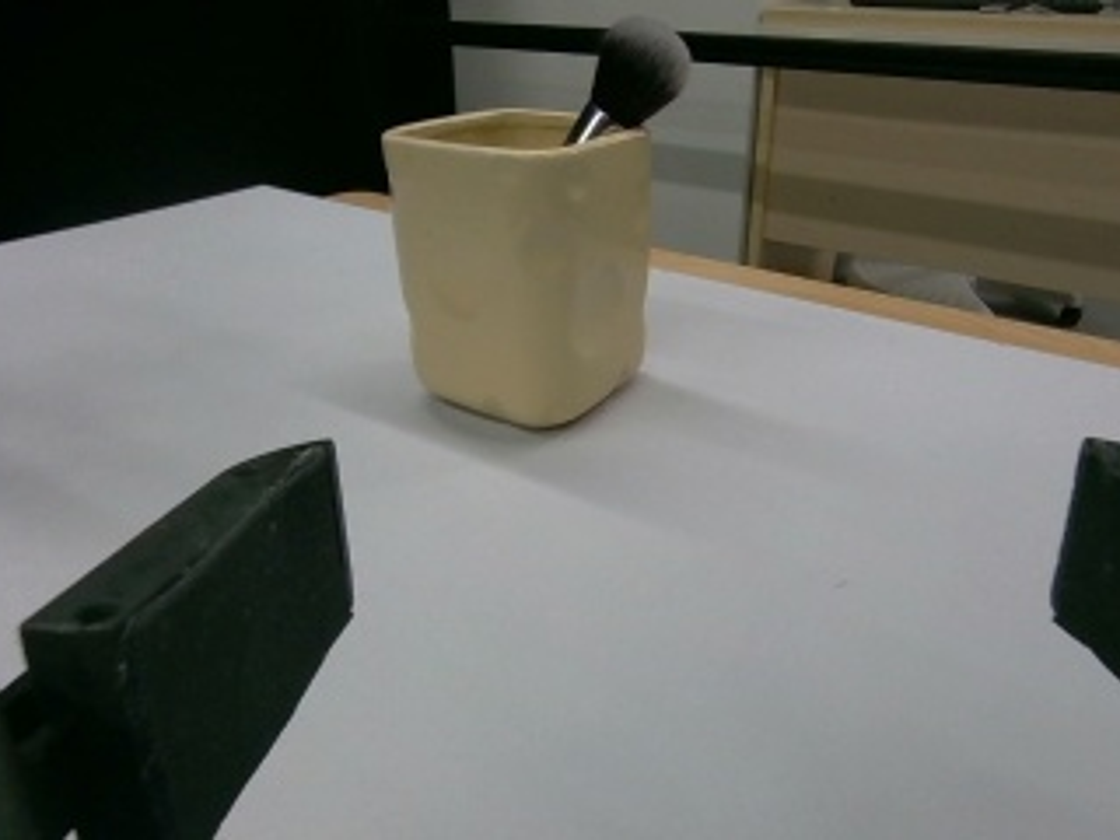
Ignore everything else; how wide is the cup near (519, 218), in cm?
~9.7 centimetres
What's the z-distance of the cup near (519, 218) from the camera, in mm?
~260 millimetres
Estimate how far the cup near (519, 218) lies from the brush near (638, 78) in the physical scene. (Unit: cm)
~7.8 centimetres
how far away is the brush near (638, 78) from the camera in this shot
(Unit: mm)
~287 millimetres
